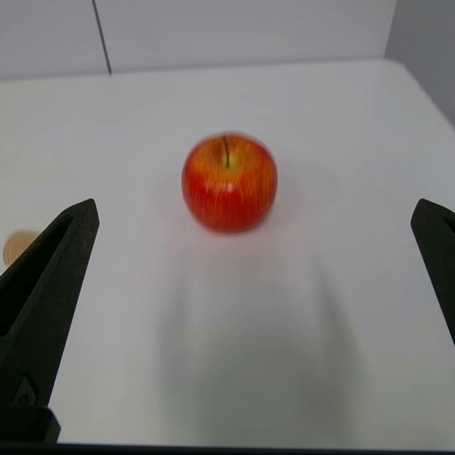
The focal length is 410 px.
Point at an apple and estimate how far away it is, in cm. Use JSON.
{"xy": [230, 181], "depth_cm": 31.1}
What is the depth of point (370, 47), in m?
0.591
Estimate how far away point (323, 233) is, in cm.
35.2
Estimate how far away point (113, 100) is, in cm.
55.2
